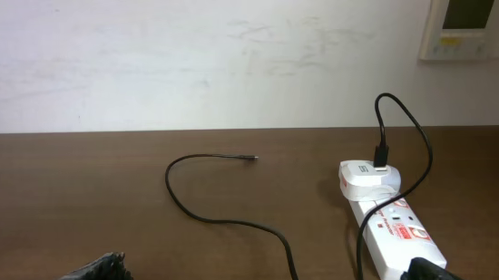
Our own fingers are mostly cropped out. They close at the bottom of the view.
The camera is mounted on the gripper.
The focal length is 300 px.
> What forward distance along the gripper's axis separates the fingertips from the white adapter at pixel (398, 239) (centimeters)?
About 17.4cm.
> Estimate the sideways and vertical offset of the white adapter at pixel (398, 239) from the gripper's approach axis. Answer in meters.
0.135m right and 0.129m down.
